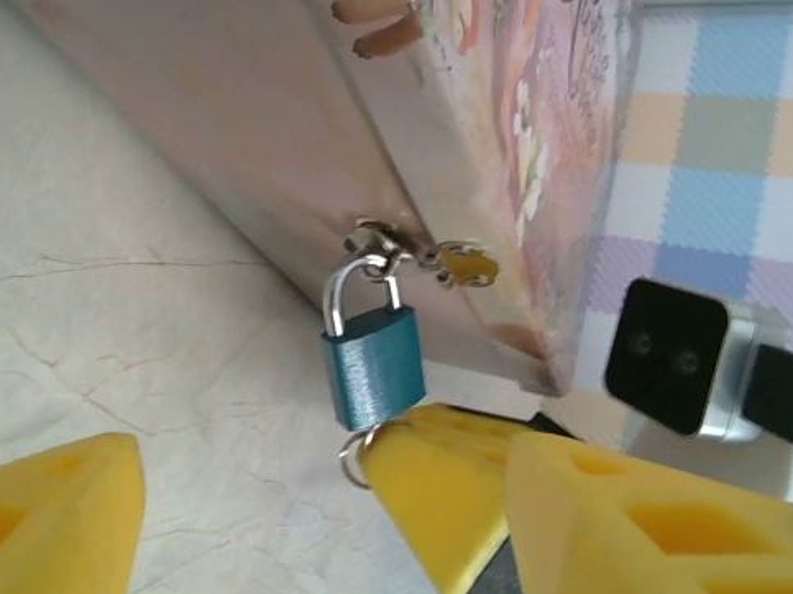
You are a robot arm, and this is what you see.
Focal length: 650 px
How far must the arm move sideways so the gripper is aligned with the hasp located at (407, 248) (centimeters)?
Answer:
2.1 cm right
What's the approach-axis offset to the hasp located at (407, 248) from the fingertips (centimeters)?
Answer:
7.2 cm
